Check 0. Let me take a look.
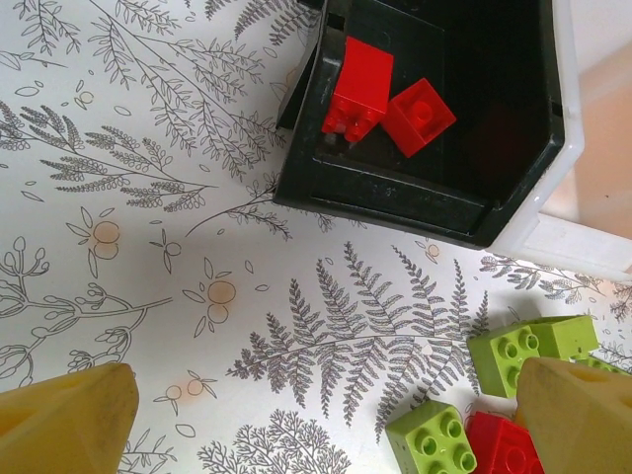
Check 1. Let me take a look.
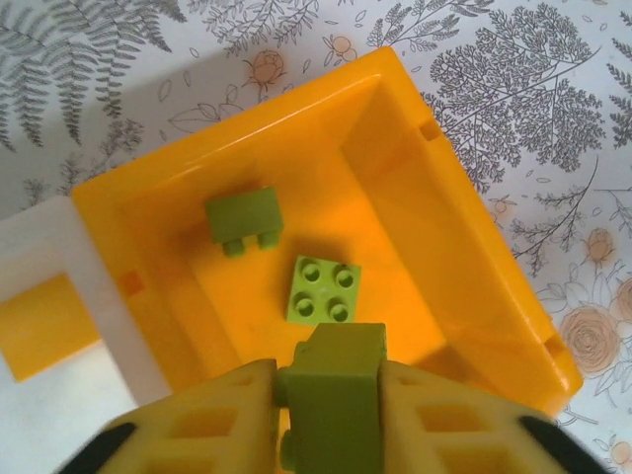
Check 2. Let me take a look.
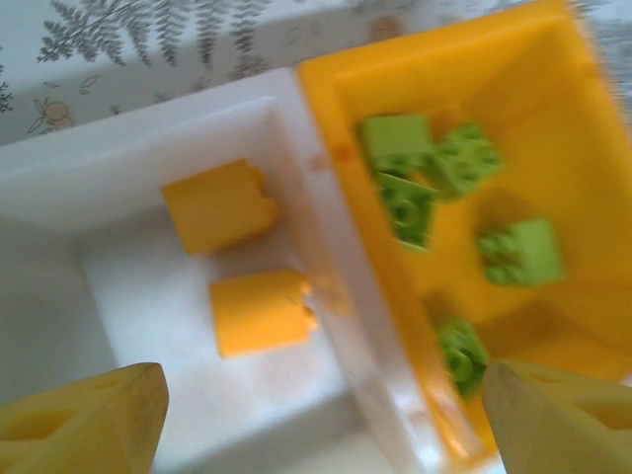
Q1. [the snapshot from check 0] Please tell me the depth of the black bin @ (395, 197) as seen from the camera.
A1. About 18.3 centimetres from the camera.

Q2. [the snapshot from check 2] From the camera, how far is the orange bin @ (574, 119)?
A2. Its depth is about 16.1 centimetres.

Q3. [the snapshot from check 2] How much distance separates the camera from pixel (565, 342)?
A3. I'd estimate 20.1 centimetres.

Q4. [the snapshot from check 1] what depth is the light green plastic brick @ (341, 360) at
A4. Close to 8.3 centimetres.

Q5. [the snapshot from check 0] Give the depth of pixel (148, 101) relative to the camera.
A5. 19.3 centimetres.

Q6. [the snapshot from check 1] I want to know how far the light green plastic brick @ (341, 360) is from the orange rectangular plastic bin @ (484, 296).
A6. Just about 9.1 centimetres.

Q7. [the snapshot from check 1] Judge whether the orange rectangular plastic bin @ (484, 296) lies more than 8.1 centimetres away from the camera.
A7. yes

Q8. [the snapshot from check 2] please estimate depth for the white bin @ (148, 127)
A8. Somewhere near 12.0 centimetres.

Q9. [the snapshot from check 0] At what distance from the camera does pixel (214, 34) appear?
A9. It's about 21.5 centimetres away.

